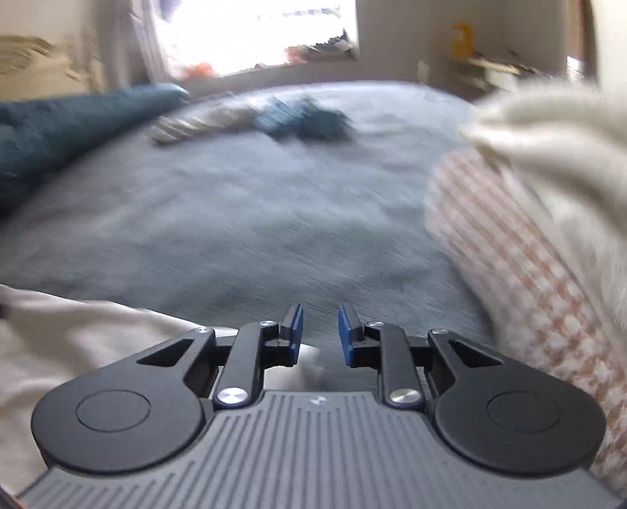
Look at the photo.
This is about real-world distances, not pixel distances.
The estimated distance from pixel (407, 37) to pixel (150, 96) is 173.4 cm.
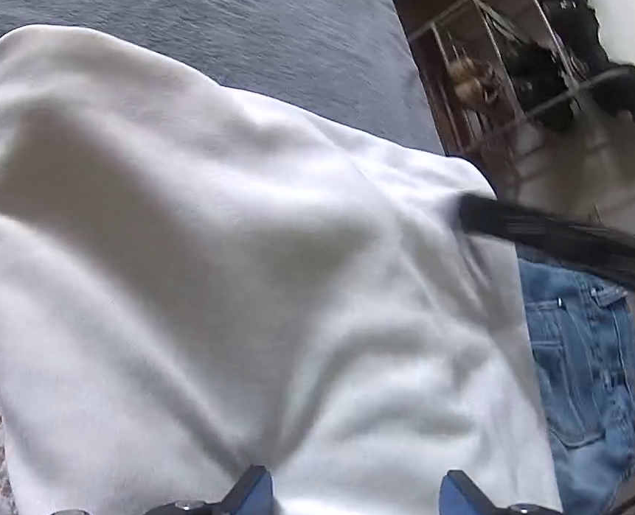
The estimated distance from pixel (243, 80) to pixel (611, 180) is 124.1 cm.
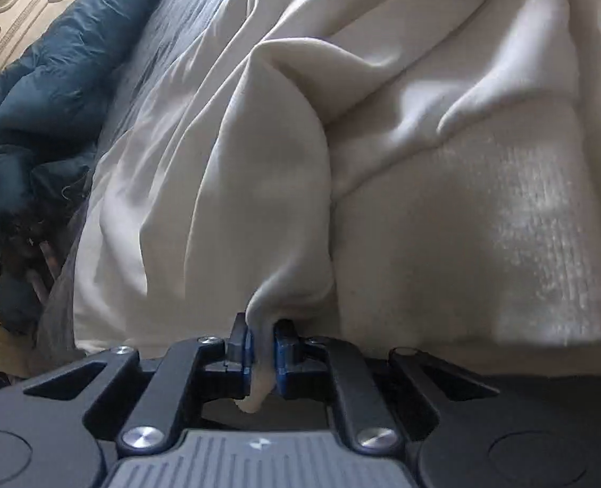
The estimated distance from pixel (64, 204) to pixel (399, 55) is 91.2 cm.
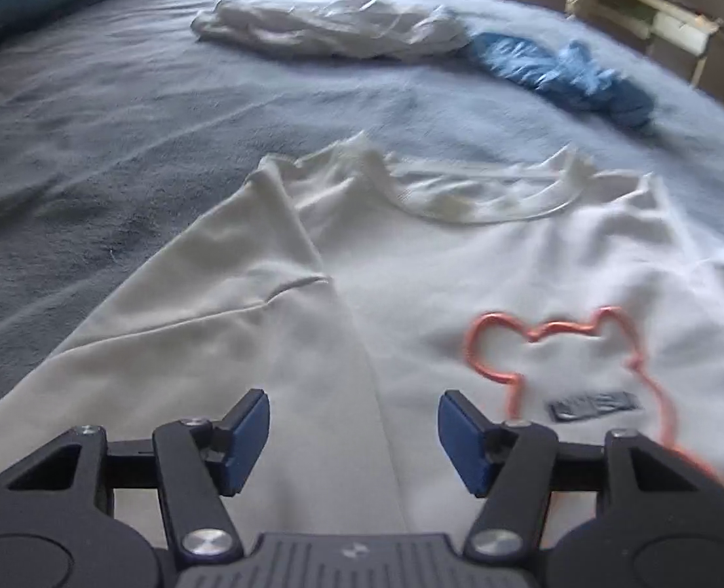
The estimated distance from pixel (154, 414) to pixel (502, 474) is 14.2 cm.
